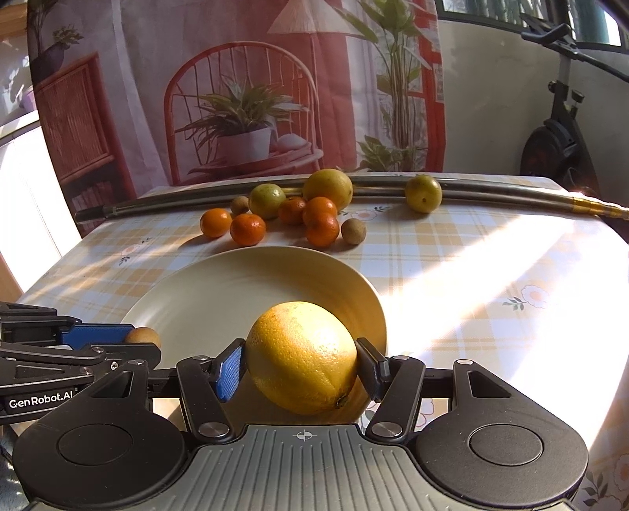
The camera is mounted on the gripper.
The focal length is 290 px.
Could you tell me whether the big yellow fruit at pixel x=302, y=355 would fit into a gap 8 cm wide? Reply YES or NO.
YES
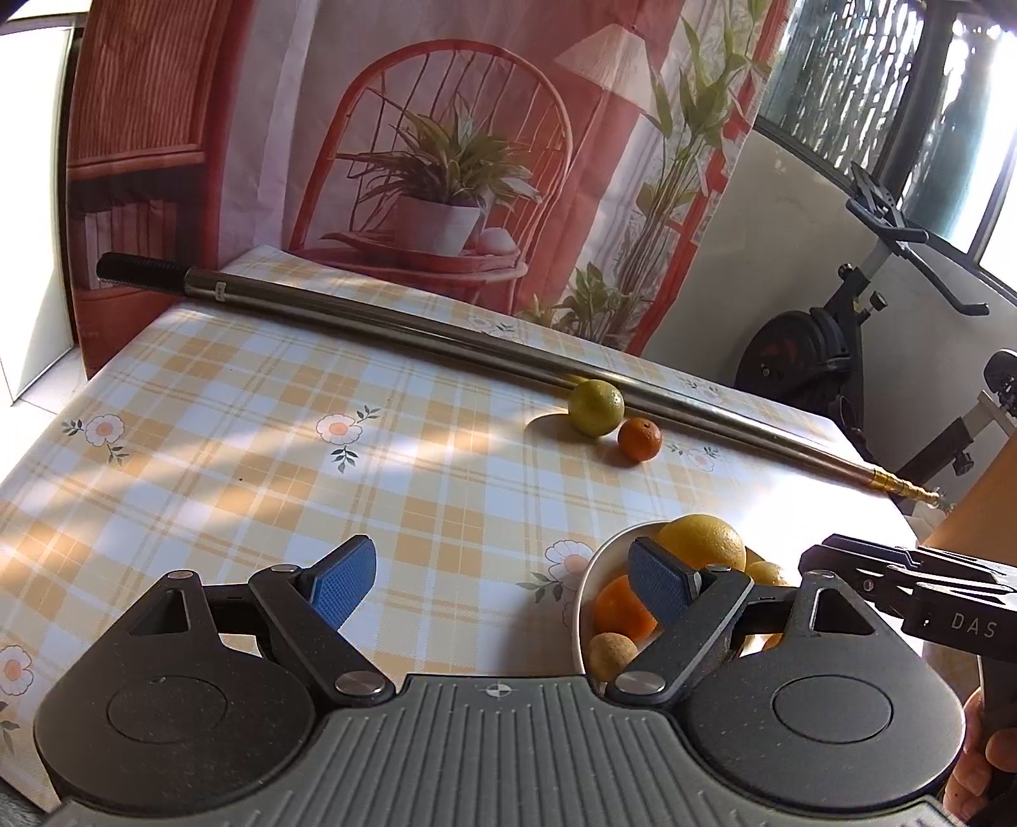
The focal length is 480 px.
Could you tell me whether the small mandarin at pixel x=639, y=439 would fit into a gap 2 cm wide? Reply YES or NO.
NO
